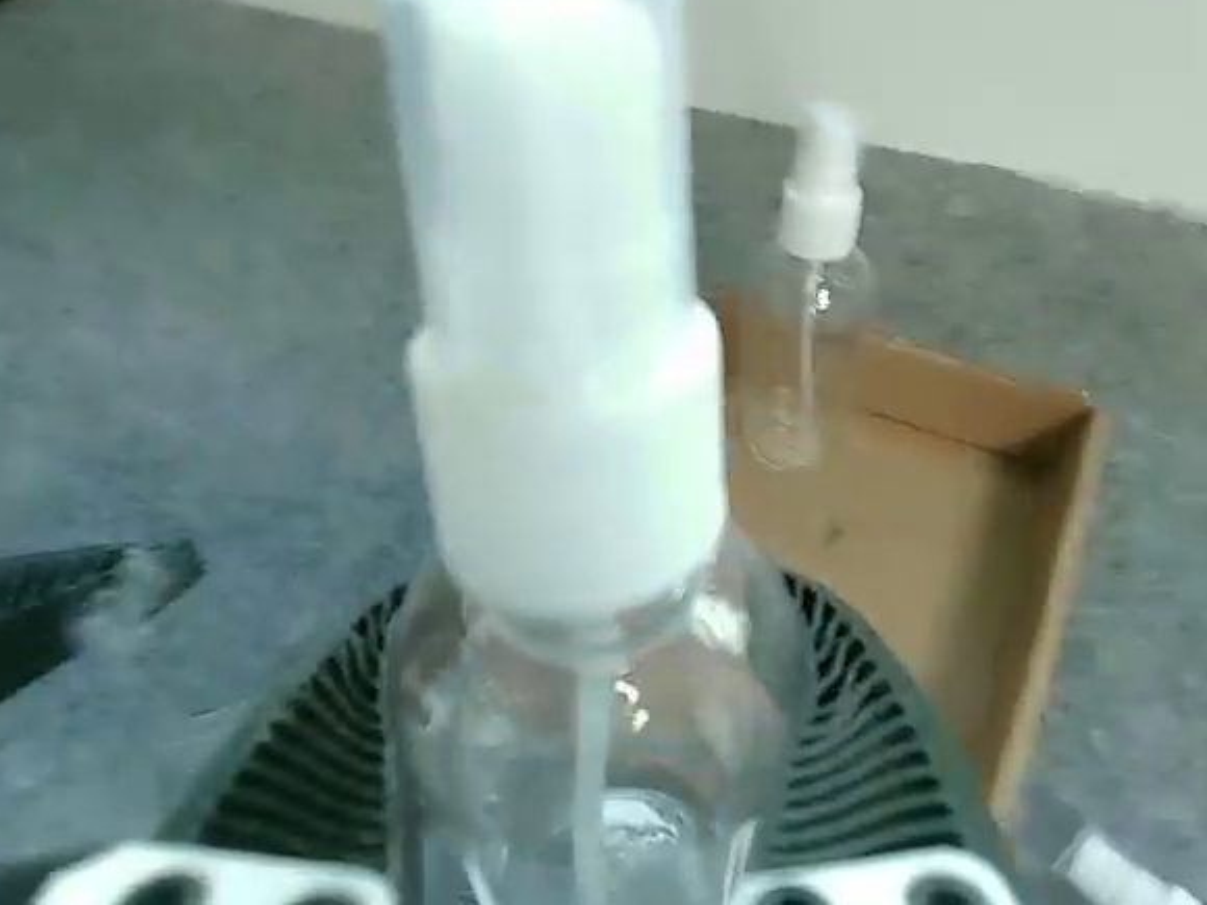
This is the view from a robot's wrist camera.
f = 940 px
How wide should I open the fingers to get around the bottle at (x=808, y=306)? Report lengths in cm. Around 3.8 cm.
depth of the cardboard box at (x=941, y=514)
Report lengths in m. Around 0.335 m.
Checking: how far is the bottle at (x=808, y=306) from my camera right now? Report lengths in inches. Around 11.4 in.
